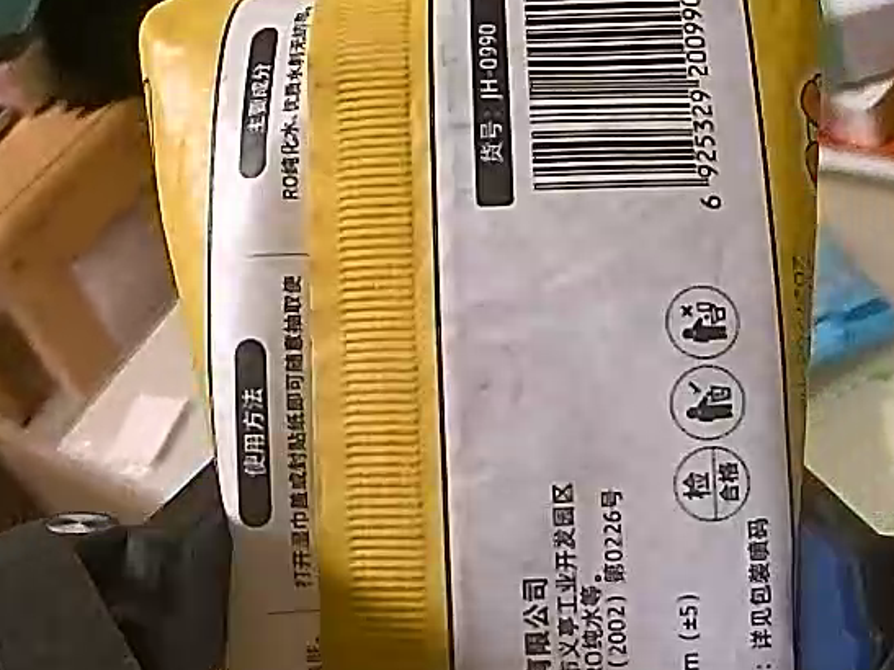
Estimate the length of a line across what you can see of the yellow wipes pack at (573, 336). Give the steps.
True size: about 6.1 cm
Endpoints: (190, 347), (806, 330)
Apparent size = sqrt((806 - 190)^2 + (347 - 330)^2) = 616 px
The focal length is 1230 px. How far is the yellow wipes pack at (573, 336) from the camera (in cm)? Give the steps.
Distance = focal length * true size / apparent size = 1230 * 6.1 / 616 = 12.2 cm
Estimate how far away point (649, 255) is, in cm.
11.4
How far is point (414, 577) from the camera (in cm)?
11.1
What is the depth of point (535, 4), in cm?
12.2
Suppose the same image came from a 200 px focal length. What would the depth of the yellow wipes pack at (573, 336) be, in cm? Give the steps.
Distance = focal length * true size / apparent size = 200 * 6.1 / 616 = 2.0 cm
